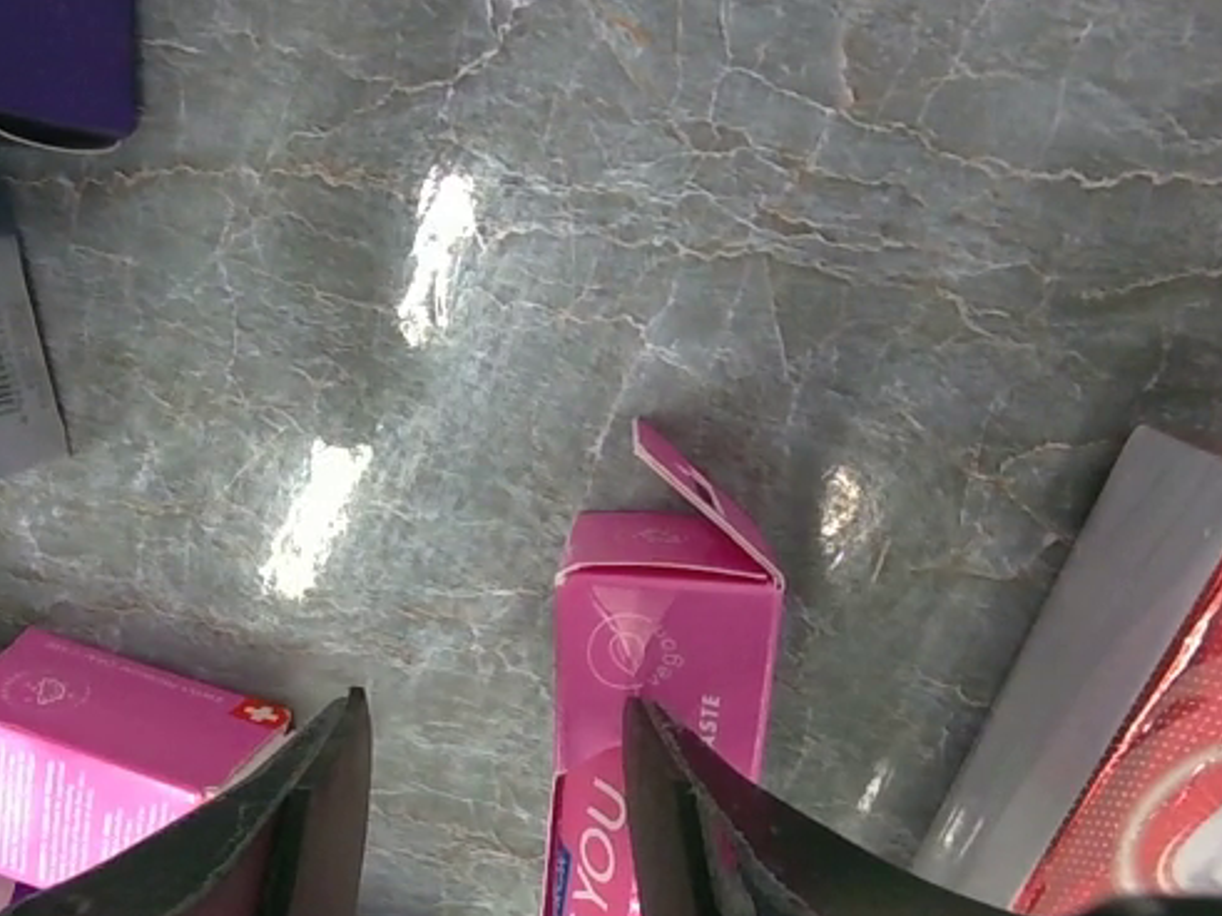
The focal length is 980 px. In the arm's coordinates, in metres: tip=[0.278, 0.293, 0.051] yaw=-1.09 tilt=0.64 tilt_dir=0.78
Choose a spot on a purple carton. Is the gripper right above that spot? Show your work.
Purple carton: at (33, 63)
Going straight down, the gripper lands at: (541, 643)
Offset right in the image ≈ -0.073 m
Offset up in the image ≈ 0.099 m
Image right, in the arm's axes = (cos(yaw), sin(yaw)) = (cos(-1.09), sin(-1.09)) = (0.462, -0.887)
Image up, in the arm's axes = (-sin(yaw), cos(yaw)) = (0.887, 0.462)
Move = offset right × image right + offset up × image up = -0.073 × (0.462, -0.887) + 0.099 × (0.887, 0.462) = (0.054, 0.110) m
Goal = tip + move = (0.278, 0.293) + (0.054, 0.110) = (0.332, 0.403) m
Length of the move = √(0.054² + 0.110²) = 0.123 m
Lined up (within 0.02 m)? 0.123 ≥ 0.02, so no
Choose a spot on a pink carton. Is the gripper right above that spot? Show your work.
Pink carton: at (28, 760)
Going straight down, the gripper lands at: (541, 643)
Offset right in the image ≈ -0.086 m
Offset up in the image ≈ -0.016 m
Image right, in the arm's axes = (cos(yaw), sin(yaw)) = (cos(-1.09), sin(-1.09)) = (0.462, -0.887)
Image up, in the arm's axes = (-sin(yaw), cos(yaw)) = (0.887, 0.462)
Move = offset right × image right + offset up × image up = -0.086 × (0.462, -0.887) + (-0.016) × (0.887, 0.462) = (-0.054, 0.069) m
Goal = tip + move = (0.278, 0.293) + (-0.054, 0.069) = (0.224, 0.362) m
Length of the move = √((-0.054)² + 0.069²) = 0.088 m
Lined up (within 0.02 m)? 0.088 ≥ 0.02, so no
